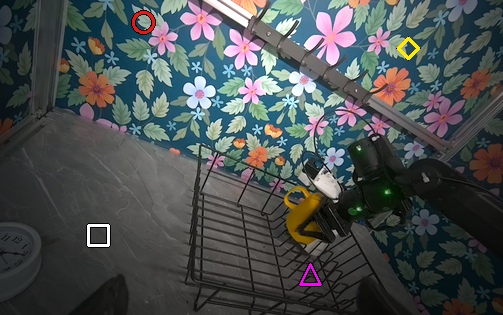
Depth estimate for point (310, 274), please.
0.604 m
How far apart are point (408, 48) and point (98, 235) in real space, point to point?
0.850 m
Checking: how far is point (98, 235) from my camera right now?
0.404 m
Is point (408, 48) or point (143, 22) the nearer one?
point (143, 22)
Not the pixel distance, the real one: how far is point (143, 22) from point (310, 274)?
0.706 m
